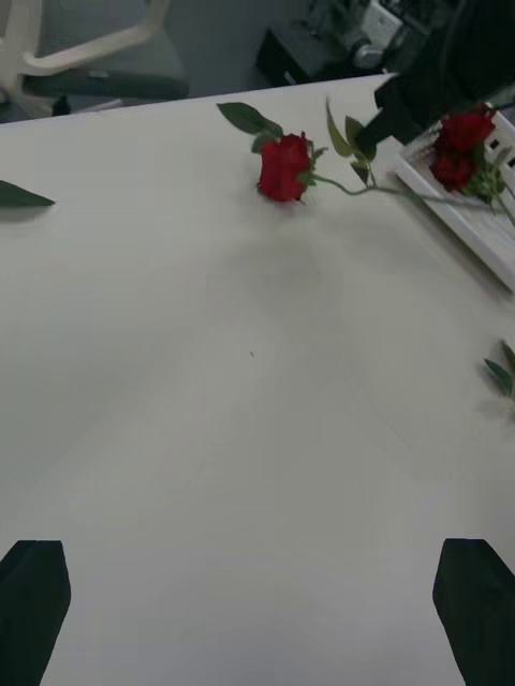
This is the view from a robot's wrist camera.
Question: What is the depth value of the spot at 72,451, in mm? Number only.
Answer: 321

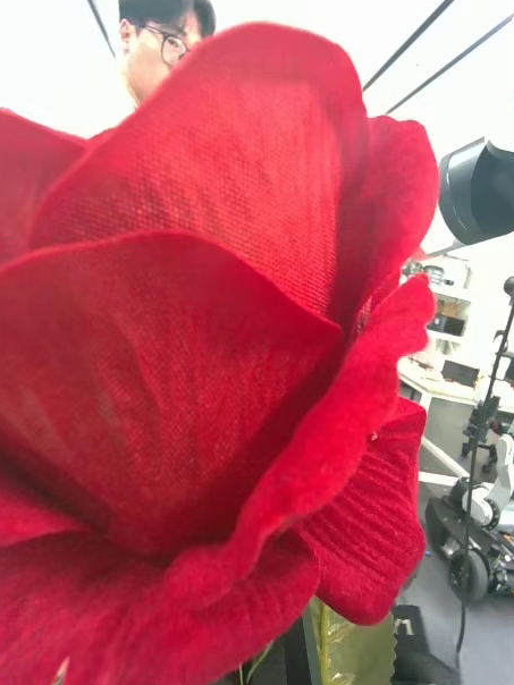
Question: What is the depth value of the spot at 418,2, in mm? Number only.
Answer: 2530

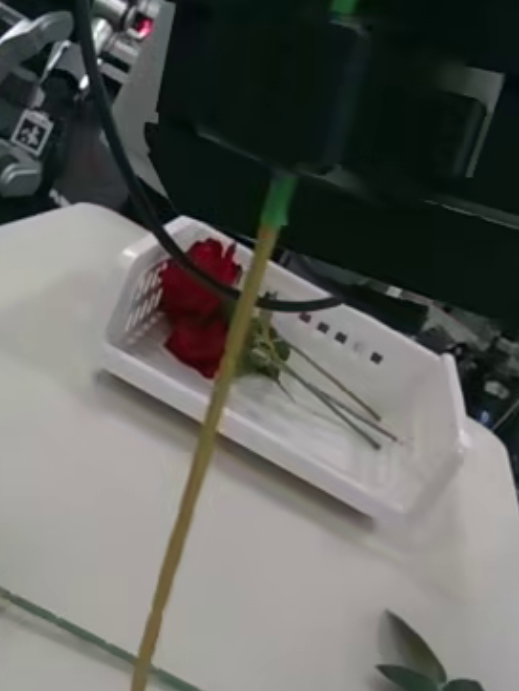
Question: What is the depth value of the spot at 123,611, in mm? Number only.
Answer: 473

